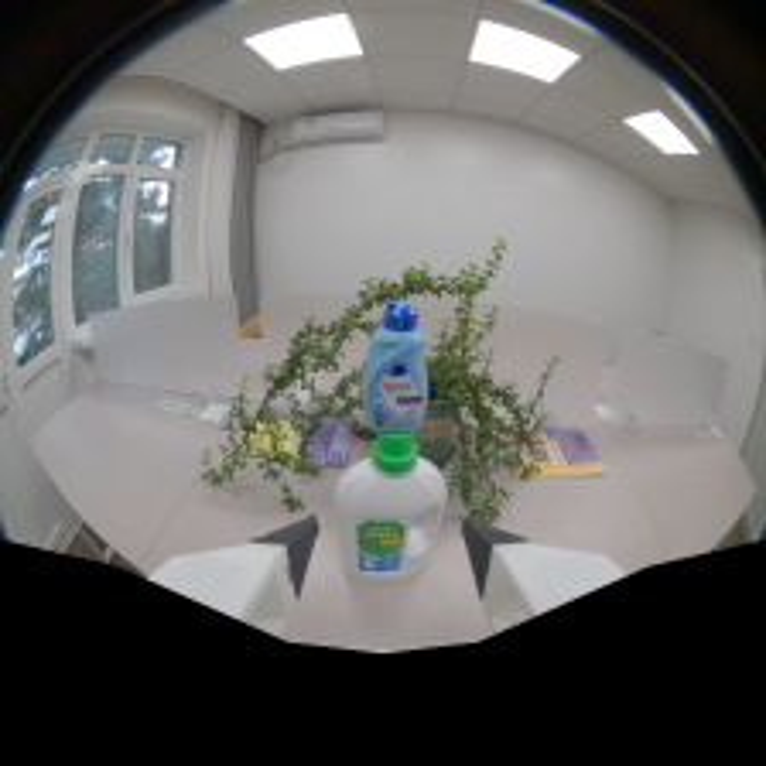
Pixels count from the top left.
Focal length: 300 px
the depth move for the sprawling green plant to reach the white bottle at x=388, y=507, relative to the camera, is closer
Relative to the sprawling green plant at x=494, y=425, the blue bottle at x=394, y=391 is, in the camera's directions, 20.2 centimeters left, 7.3 centimeters up and 29.8 centimeters back.
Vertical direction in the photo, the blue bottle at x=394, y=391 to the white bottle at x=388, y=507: down.
